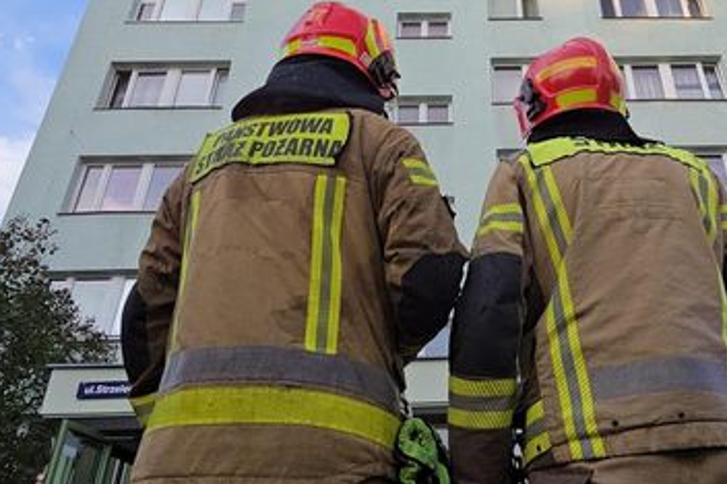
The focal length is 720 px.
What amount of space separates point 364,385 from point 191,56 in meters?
15.8

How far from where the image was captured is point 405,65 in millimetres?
15936

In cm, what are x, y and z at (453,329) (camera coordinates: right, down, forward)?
(30, 28, 239)

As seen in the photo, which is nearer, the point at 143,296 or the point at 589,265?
the point at 589,265

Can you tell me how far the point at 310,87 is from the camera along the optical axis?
102 inches

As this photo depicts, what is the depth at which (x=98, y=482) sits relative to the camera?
752 cm

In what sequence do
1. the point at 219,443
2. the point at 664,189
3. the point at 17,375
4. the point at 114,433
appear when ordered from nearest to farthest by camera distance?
the point at 219,443, the point at 664,189, the point at 114,433, the point at 17,375

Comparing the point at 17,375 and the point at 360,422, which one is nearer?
the point at 360,422

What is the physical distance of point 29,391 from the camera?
1107 centimetres

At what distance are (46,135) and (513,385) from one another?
15487mm

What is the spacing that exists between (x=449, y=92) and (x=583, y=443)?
558 inches

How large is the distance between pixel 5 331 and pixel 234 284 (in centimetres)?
1003

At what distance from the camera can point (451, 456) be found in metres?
2.27

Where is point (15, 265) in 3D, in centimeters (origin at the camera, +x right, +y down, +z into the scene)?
(-505, 28, 1189)

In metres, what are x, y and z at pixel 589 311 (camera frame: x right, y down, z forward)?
(0.70, 0.22, 2.17)

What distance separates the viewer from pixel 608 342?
6.86ft

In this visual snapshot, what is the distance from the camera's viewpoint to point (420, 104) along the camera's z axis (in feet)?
51.7

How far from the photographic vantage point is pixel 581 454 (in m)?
2.01

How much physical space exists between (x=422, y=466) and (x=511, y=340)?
44cm

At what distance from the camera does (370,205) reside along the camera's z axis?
93.0 inches

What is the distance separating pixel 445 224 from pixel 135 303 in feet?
3.77

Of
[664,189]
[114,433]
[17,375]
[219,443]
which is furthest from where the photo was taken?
[17,375]
